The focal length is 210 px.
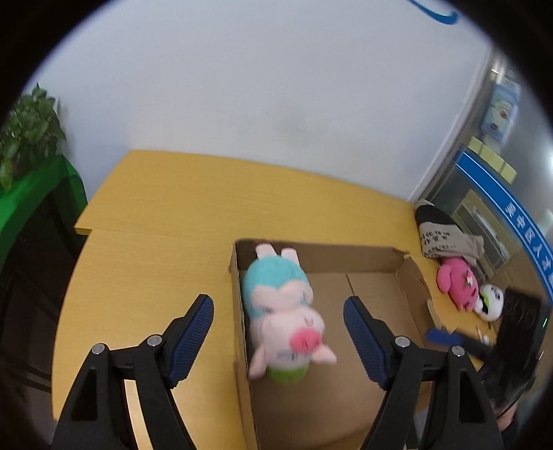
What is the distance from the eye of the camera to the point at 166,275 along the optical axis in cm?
34.0

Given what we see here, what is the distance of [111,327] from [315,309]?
14.31 inches

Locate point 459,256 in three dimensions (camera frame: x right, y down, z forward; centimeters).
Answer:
(68.0, 6.3, 57.2)

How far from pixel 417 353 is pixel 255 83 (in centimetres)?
71.2

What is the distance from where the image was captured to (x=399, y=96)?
0.575 m

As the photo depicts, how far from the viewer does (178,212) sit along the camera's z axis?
0.452 metres

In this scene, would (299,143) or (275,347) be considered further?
(299,143)

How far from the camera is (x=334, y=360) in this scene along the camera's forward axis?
0.274 m

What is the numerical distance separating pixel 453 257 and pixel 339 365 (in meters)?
0.639

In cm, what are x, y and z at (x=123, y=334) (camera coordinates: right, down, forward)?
(-23.8, 14.8, 24.1)

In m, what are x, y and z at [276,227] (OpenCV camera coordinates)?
(-0.001, -0.028, 0.518)

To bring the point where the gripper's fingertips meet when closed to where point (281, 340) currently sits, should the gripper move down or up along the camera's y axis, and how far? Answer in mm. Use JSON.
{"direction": "down", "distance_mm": 86}

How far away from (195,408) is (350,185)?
2.953 feet

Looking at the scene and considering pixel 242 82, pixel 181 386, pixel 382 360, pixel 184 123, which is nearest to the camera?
pixel 382 360

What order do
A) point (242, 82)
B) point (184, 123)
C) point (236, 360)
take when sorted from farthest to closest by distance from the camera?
point (184, 123), point (242, 82), point (236, 360)

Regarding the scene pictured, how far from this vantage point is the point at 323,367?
0.991 feet

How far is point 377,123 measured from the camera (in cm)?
66.7

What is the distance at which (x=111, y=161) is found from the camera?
1.943 ft

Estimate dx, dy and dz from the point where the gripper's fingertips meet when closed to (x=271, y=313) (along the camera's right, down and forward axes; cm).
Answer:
(-0.7, 5.7, 12.1)

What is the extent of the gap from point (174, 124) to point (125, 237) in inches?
17.15

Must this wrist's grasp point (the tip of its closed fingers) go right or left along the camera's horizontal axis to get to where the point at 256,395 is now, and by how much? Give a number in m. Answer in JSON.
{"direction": "left", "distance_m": 0.029}

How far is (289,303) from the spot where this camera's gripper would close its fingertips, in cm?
13.9

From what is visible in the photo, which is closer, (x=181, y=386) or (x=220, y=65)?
(x=181, y=386)

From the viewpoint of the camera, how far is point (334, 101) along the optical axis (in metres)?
0.598

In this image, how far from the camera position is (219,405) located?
0.734 ft

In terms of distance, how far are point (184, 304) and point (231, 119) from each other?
57.8cm

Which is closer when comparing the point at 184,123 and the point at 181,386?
the point at 181,386
